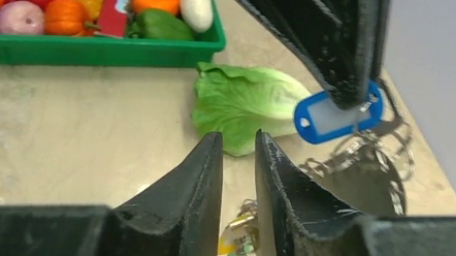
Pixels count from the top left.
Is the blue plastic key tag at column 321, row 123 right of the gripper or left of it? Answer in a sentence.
To line up with the blue plastic key tag at column 321, row 123, the gripper must shift right.
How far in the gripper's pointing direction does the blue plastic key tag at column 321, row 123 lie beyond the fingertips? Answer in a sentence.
Along the tool axis, the blue plastic key tag at column 321, row 123 sits beyond the tool tip by 2.4 cm.
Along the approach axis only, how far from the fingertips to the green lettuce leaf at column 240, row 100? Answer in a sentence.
In the pointing direction, the distance still to close between the jaws and the green lettuce leaf at column 240, row 100 is 25.2 cm.
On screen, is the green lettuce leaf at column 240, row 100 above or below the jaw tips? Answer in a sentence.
In the photo, the green lettuce leaf at column 240, row 100 is above the jaw tips.
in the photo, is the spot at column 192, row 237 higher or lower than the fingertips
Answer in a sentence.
In the photo, the spot at column 192, row 237 appears lower than the fingertips.
